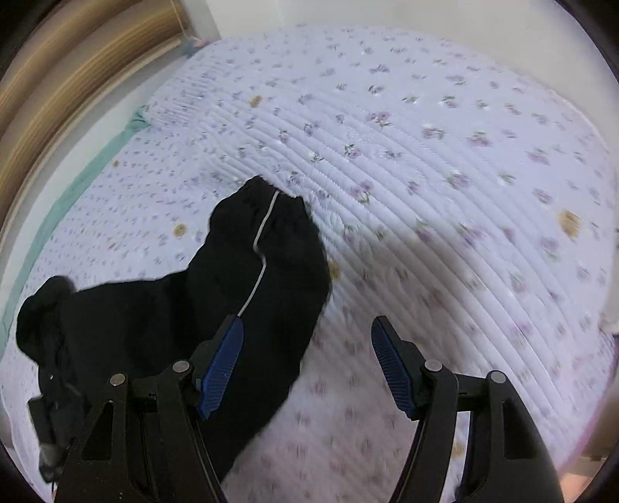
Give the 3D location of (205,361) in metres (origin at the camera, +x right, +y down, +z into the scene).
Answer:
(-0.038, 0.038, 0.077)

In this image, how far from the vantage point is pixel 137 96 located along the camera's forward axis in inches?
18.03

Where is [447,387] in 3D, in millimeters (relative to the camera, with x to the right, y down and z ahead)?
(47, 43, 61)

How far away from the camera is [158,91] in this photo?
49.1 cm

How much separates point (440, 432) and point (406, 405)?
0.023m

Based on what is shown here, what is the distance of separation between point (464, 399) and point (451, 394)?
1.1 cm

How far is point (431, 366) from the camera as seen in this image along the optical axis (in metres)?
0.072

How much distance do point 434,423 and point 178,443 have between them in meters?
0.070

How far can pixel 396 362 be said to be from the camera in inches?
3.18

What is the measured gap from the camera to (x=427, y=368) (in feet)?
0.234

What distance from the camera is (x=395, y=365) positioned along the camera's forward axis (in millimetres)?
82

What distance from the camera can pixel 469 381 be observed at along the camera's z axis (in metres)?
0.066

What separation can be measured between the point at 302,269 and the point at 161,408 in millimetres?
187

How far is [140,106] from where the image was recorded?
0.489 meters
